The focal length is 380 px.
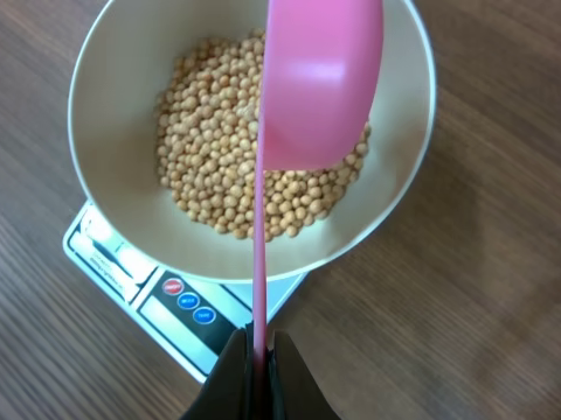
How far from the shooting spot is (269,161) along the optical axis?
0.12 meters

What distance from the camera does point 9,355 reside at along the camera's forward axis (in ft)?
0.91

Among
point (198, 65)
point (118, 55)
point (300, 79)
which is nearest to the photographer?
point (300, 79)

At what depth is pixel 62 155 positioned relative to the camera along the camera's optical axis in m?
0.29

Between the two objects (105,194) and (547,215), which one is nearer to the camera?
(105,194)

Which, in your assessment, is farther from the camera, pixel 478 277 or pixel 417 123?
pixel 478 277

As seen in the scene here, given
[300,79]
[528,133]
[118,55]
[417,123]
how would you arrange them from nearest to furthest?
[300,79] → [417,123] → [118,55] → [528,133]

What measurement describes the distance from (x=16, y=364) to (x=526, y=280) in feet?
1.19

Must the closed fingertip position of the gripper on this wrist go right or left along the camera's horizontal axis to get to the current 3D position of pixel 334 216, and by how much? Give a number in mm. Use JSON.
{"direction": "right", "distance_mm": 34}

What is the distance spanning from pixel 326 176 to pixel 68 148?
21.0 cm

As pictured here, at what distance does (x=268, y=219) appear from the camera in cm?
21.8

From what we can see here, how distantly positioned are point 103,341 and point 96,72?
188mm

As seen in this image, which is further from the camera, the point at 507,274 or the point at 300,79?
the point at 507,274

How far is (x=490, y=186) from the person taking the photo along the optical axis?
25.1 centimetres

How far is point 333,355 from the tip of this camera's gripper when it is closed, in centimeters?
17.1

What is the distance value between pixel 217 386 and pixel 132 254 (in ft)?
0.69

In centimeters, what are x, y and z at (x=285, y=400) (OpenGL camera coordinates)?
(0.1, -3.0, -6.0)

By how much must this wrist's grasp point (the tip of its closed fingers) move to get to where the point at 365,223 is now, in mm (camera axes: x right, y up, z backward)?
(41, 29, -68)

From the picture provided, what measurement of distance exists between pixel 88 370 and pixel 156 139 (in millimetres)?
177

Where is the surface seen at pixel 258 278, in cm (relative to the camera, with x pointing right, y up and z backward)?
(-0.5, -1.6, -9.1)

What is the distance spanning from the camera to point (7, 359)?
10.88 inches

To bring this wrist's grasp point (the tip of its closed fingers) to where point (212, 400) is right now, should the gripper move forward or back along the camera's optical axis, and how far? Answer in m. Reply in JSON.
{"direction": "back", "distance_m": 0.035}

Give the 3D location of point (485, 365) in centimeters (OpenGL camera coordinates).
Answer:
(12.6, -9.6, -23.9)

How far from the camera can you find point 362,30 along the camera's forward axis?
99 mm

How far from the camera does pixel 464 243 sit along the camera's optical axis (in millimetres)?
249

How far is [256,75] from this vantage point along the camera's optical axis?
0.22m

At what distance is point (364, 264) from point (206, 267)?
123 millimetres
